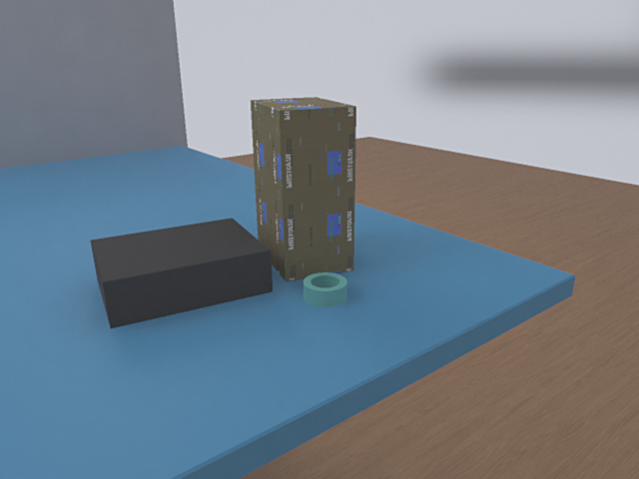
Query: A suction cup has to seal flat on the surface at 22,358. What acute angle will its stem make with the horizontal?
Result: 90°
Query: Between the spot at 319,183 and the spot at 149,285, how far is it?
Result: 8.3 in
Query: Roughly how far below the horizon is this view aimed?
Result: 20°
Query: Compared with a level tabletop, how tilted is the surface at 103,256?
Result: 0°
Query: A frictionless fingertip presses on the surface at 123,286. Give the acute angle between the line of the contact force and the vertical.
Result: 90°
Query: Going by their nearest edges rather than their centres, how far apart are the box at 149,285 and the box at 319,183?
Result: 0.9 in
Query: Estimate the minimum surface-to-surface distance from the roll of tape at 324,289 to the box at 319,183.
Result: 1.1 in
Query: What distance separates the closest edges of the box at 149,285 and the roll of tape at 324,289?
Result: 1.4 in
